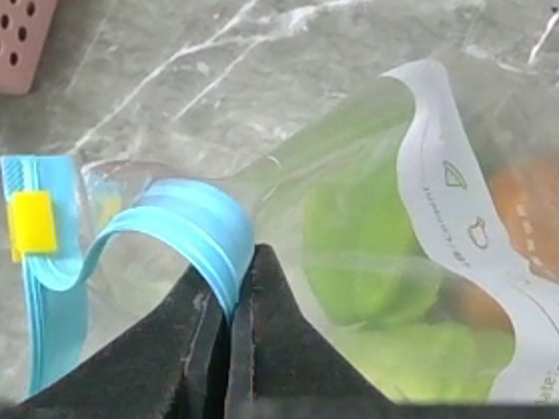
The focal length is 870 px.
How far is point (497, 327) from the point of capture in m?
0.279

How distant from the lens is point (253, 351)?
0.094 m

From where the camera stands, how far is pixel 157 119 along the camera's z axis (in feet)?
1.462

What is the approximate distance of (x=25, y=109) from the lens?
1.582 ft

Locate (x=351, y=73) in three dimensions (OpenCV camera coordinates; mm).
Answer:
(34, -65, 411)

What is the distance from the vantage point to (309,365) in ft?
0.297

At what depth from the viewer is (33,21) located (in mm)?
470

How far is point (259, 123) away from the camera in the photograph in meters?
0.422

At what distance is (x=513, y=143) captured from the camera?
35.5 cm

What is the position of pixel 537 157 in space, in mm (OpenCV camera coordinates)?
(104, -21, 350)

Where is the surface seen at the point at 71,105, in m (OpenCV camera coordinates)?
(-0.114, -0.057, 0.470)

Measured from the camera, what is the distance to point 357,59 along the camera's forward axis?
411 mm
